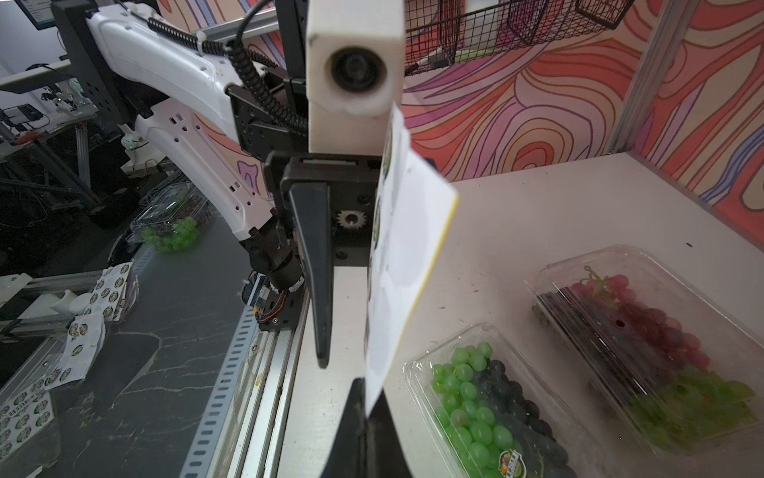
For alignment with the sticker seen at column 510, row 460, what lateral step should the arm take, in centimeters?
12.6 to the right
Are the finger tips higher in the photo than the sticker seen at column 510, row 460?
yes
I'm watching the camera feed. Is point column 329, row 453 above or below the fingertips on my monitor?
below
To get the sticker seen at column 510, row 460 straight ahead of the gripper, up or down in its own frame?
down
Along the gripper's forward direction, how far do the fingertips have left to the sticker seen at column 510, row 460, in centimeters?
7.0
